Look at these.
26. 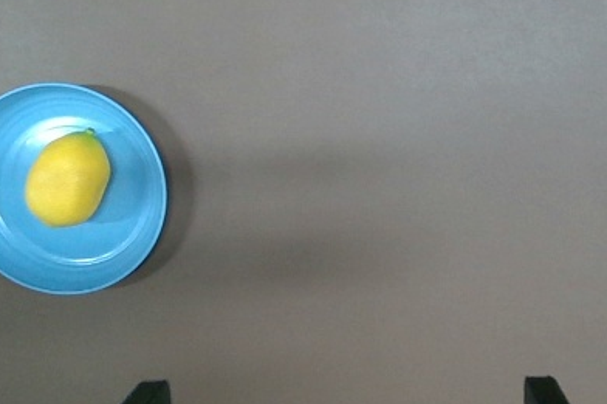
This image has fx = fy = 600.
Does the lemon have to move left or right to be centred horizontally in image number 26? right
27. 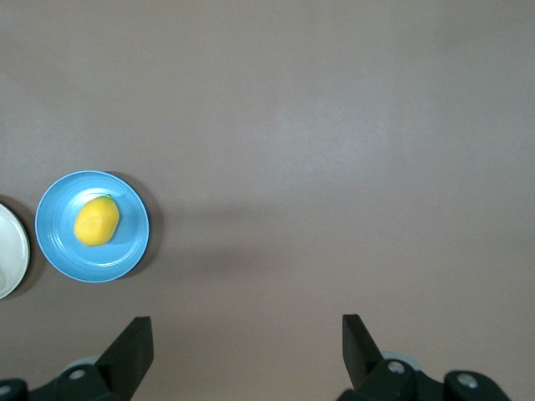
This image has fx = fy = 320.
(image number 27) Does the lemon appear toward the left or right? left
